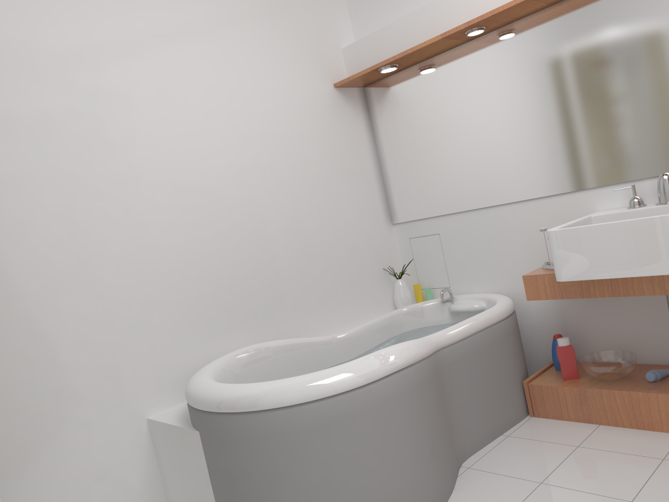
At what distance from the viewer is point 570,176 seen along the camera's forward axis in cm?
284

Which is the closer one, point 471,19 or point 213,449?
point 213,449

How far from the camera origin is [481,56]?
120 inches

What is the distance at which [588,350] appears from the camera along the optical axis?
296 centimetres

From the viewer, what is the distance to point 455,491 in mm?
2312

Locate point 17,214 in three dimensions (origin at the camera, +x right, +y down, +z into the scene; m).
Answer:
(-1.23, -0.14, 2.25)

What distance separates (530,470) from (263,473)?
3.61 ft

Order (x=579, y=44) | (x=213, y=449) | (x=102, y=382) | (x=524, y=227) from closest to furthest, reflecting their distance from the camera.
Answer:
(x=213, y=449) < (x=102, y=382) < (x=579, y=44) < (x=524, y=227)

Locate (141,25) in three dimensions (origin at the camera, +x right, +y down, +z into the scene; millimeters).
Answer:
(-894, -1046, 2684)

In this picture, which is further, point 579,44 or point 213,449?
point 579,44

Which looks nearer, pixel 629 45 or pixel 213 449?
pixel 213 449

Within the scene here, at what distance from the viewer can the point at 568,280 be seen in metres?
2.39

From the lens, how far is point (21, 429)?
219cm

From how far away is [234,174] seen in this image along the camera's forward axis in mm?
2945

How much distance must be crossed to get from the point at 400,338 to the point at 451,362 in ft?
2.16

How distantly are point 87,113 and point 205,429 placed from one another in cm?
142

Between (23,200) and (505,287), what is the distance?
2409mm

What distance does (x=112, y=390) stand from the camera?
2425 mm

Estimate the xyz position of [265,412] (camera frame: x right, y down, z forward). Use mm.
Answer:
(-234, 549, 1968)

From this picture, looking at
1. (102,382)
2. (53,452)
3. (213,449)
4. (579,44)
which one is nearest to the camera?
(213,449)

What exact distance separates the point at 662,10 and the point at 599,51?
284 mm

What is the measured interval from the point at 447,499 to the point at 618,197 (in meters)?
1.57

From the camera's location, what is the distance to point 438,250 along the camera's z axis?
3.51 meters
